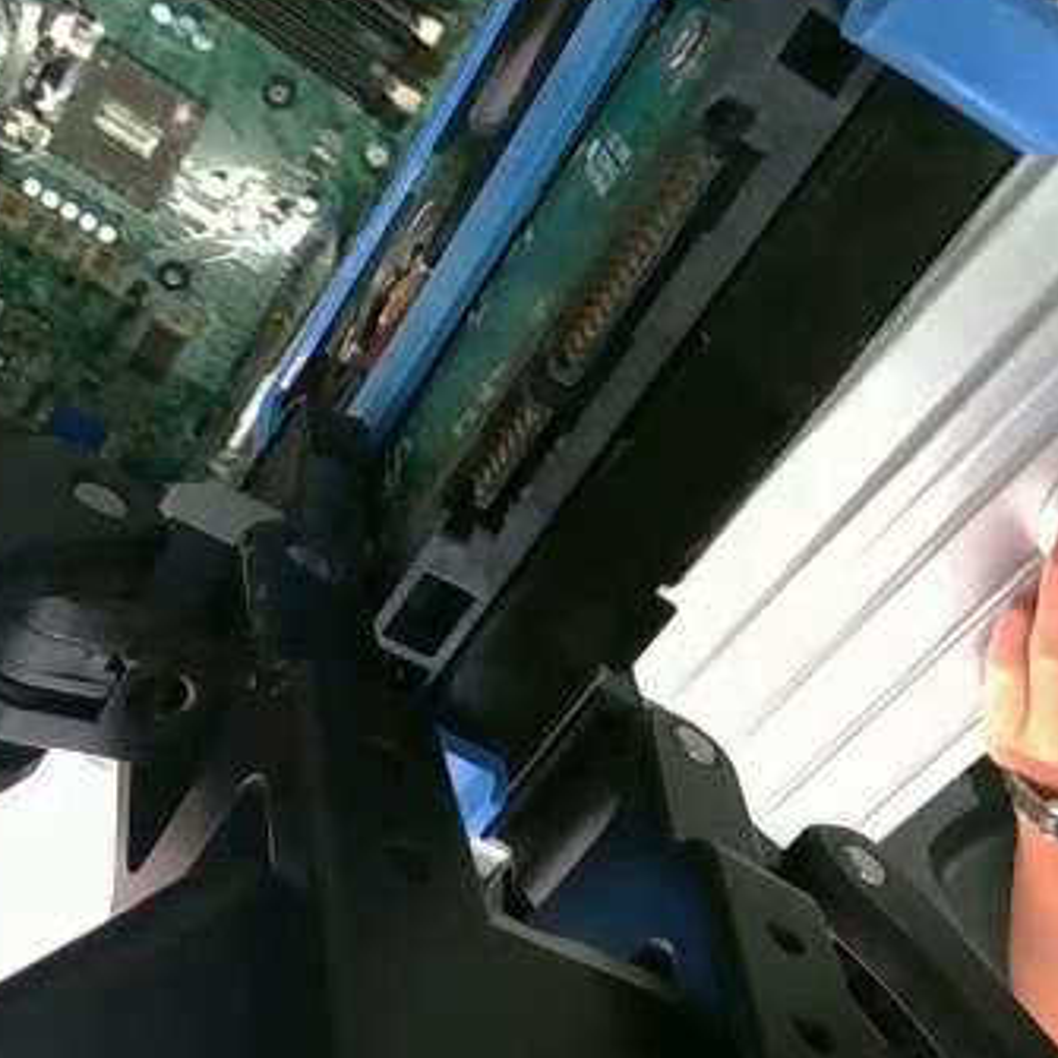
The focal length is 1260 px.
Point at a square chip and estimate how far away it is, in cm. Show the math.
Pixel: (127, 127)
Opposite edges: (77, 95), (181, 160)
Apparent size = sqrt((181 - 77)^2 + (160 - 95)^2) = 123 px
True size: about 4.0 cm
Depth = focal length * true size / apparent size = 1260 * 4.0 / 123 = 41.0 cm
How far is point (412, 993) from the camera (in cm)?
7.1
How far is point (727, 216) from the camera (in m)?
0.109
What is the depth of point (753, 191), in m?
0.108
